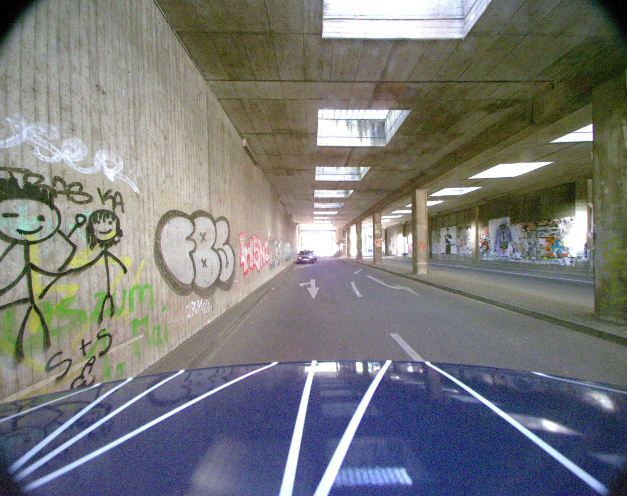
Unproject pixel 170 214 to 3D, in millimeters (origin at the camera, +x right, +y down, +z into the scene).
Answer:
(-2171, -538, 3314)

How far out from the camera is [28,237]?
166 centimetres

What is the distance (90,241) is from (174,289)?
1.39 metres

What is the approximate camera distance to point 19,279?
5.28ft

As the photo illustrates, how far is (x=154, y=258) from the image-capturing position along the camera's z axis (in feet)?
9.80

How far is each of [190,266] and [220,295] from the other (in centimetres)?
139

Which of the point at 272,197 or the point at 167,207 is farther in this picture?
the point at 272,197

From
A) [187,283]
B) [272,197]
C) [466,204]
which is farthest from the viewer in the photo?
[466,204]

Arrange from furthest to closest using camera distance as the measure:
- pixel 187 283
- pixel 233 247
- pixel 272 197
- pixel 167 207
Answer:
pixel 272 197 > pixel 233 247 > pixel 187 283 > pixel 167 207

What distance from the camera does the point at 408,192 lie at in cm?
1120

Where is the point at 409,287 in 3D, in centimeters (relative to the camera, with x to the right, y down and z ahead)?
(374, 145, 871)

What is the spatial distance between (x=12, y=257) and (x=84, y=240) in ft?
1.75

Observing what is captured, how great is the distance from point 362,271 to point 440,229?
531 inches

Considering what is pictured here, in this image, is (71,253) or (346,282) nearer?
(71,253)

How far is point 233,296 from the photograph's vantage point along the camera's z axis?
5.88 meters

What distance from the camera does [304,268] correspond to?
60.0ft

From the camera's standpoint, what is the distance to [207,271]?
444cm

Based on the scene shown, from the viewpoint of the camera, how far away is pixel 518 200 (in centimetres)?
1421

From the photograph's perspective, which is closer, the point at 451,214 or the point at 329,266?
the point at 329,266

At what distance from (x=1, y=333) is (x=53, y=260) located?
22.9 inches

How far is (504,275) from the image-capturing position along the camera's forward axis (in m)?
11.3

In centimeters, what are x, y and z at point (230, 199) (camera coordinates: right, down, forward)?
(-222, -133, 581)

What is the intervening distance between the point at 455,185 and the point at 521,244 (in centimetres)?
667
